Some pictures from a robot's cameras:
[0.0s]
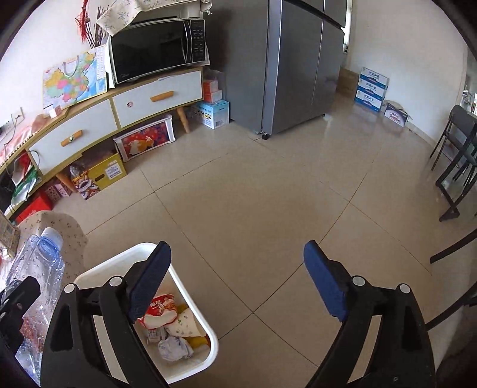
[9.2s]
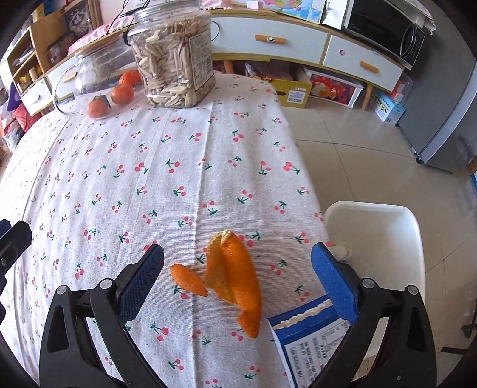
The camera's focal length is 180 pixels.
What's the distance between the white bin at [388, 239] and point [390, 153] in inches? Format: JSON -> {"value_in": 27.0}
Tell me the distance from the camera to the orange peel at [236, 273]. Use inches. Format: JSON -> {"value_in": 4.5}
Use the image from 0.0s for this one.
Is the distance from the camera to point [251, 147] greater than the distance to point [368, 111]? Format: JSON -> {"value": false}
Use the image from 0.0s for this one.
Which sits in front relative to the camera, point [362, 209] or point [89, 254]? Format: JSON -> {"value": "point [89, 254]"}
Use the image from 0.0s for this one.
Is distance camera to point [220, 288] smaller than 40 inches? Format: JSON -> {"value": true}
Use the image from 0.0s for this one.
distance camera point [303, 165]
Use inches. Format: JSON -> {"value_in": 33.5}
